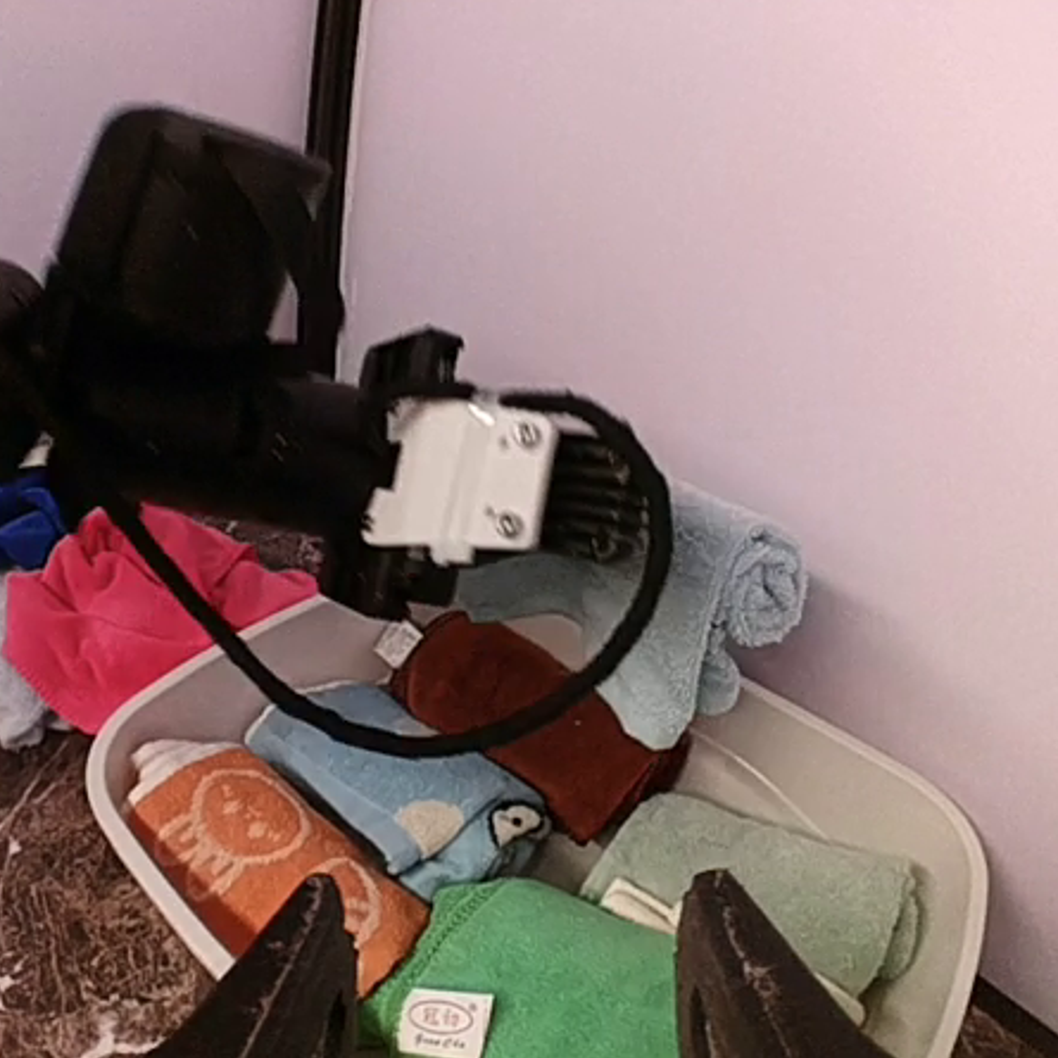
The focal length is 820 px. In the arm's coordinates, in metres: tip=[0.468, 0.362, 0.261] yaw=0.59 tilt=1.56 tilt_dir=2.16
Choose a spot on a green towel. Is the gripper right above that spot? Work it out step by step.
Green towel: at (559, 983)
Going straight down, the gripper lands: below the picture
Error right in the picture ~ 0.038 m
Error up in the picture ~ 0.086 m
Picture right, in the arm's axes = (cos(yaw), sin(yaw)) = (cos(0.59), sin(0.59)) = (0.831, 0.556)
Picture up, in the arm's axes = (-sin(yaw), cos(yaw)) = (-0.556, 0.831)
Move = error right * picture right + error up * picture up = 0.038 * (0.831, 0.556) + 0.086 * (-0.556, 0.831) = (-0.016, 0.093) m
New position = tip + move = (0.468, 0.362) + (-0.016, 0.093) = (0.452, 0.455) m
Length of the move = sqrt((-0.016)**2 + 0.093**2) = 0.094 m
Lined up (within 0.02 m)? 0.094 >= 0.02, so no
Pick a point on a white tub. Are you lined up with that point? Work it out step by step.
White tub: at (952, 880)
Going straight down, the gripper lands: below the picture
Error right in the picture ~ 0.223 m
Error up in the picture ~ 0.137 m
Picture right, in the arm's axes = (cos(yaw), sin(yaw)) = (cos(0.59), sin(0.59)) = (0.831, 0.556)
Picture up, in the arm's axes = (-sin(yaw), cos(yaw)) = (-0.556, 0.831)
Move = error right * picture right + error up * picture up = 0.223 * (0.831, 0.556) + 0.137 * (-0.556, 0.831) = (0.109, 0.238) m
New position = tip + move = (0.468, 0.362) + (0.109, 0.238) = (0.577, 0.600) m
Length of the move = sqrt(0.109**2 + 0.238**2) = 0.262 m
Lined up (within 0.02 m)? 0.262 >= 0.02, so no
